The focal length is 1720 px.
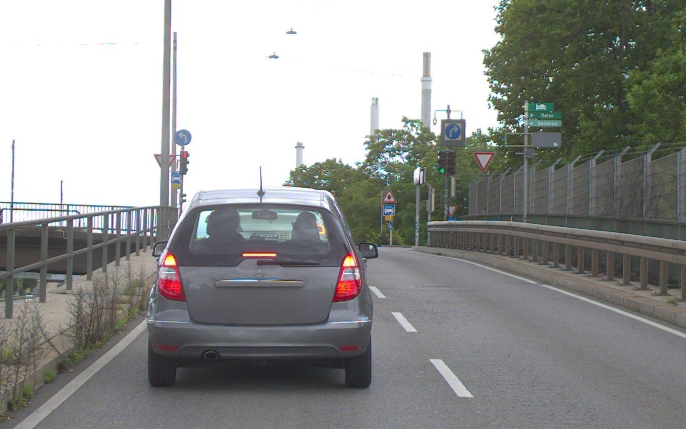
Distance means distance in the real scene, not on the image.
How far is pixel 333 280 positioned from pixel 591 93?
32497 mm

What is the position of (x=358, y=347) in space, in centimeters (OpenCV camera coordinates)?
(11, 100, 1300)

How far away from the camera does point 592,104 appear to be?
4613 cm

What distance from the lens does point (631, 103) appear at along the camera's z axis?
44975mm

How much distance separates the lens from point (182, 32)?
191 feet

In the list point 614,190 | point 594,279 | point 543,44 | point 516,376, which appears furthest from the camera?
point 543,44

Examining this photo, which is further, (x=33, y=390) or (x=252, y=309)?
(x=252, y=309)

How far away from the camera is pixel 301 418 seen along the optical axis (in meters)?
12.0

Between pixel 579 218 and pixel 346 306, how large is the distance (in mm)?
24127

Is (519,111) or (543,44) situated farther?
(519,111)

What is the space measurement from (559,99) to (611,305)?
78.2ft

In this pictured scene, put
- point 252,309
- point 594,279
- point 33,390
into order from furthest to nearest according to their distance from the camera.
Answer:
point 594,279 > point 252,309 > point 33,390

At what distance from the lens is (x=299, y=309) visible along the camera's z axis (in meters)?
13.1

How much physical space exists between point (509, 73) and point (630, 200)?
17.6 metres

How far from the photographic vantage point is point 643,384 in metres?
14.6

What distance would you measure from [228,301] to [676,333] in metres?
8.30

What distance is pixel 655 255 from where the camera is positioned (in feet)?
83.0

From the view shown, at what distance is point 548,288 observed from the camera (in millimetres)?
28928

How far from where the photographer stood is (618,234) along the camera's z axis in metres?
28.3

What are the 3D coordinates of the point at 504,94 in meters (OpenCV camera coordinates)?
(4.67, -3.46, 49.81)

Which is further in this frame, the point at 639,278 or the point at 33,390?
the point at 639,278

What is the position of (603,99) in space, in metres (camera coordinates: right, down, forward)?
(7.52, -3.30, 49.61)

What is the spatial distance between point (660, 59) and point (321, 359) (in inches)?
1310
